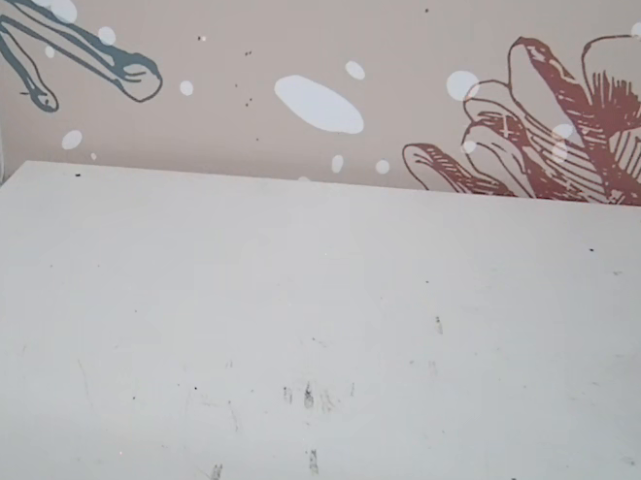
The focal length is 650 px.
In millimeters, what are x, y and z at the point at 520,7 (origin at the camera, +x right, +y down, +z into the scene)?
(111, -131, 465)

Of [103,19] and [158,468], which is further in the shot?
[103,19]

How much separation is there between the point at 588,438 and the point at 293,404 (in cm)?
11.8

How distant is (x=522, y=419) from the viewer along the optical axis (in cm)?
31.2

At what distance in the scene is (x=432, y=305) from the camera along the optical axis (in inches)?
14.84

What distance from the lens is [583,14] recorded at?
46.7cm

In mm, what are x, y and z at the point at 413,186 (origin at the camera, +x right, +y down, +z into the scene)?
(58, -34, 510)

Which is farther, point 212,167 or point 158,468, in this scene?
point 212,167

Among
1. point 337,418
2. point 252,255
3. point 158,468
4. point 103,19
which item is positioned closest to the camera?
point 158,468

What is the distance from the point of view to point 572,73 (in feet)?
1.577

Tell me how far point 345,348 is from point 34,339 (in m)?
0.157

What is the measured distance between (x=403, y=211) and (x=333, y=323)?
130mm

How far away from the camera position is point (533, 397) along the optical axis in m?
0.325

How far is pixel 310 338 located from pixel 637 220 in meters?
0.239

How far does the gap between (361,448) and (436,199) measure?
0.755ft

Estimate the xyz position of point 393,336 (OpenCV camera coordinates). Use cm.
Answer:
(3.2, 4.6, 35.1)

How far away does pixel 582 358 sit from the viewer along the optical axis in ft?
1.157

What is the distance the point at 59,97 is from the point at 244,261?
0.692 ft

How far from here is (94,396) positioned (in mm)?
285

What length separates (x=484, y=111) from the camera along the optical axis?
490mm

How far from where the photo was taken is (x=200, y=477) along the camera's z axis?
0.255m

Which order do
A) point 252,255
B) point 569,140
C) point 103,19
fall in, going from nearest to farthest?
point 252,255 < point 103,19 < point 569,140

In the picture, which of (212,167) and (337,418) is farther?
(212,167)
